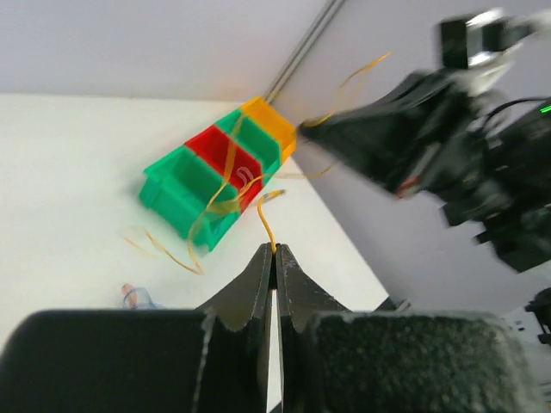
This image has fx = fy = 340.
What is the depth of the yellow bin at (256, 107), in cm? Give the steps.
True span ~ 17.9 cm
Edge pixels: (252, 99), (293, 150)
Span in pixels = sqrt((293 - 252)**2 + (150 - 99)**2) = 65 px
Distance = focal length * true span / span in pixels = 340 * 17.9 / 65 = 93.6 cm
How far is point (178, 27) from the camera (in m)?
0.686
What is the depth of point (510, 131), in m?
0.283
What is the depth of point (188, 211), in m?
0.582
